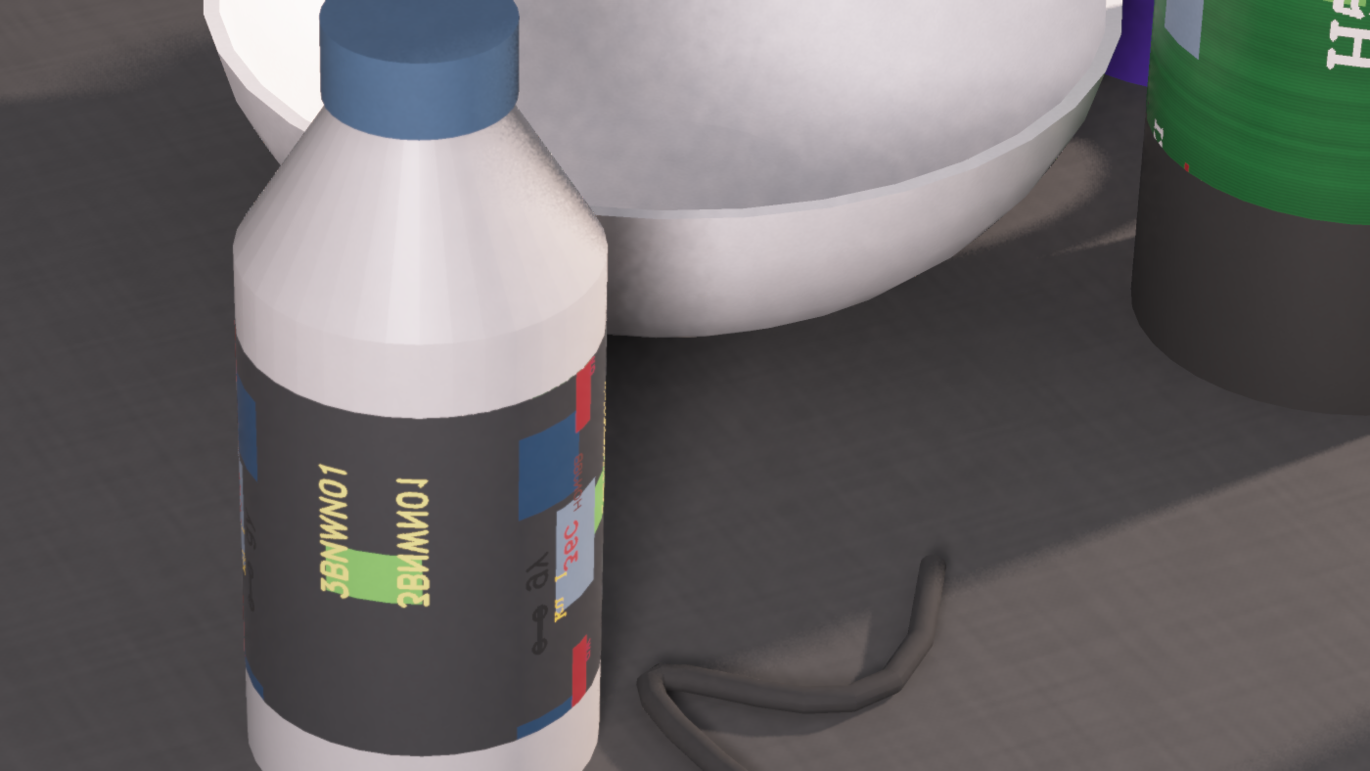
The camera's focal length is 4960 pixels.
the bottle at pixel x=421, y=415 to the bowl at pixel x=756, y=134 straight line (centimeters)	23.9
the point at x=1292, y=2 depth from viewpoint (centimeters)	85.8
farther one between the bowl at pixel x=756, y=134 and the bottle at pixel x=421, y=415	bowl
the point at x=271, y=588 depth (centimeters)	77.6
nearer the camera, the point at x=543, y=324 or the point at x=219, y=6	point at x=543, y=324
range to the point at x=392, y=328 (centimeters)	73.9
Euclidean distance the point at x=1062, y=722 to the point at x=271, y=588 (centimeters)	13.5
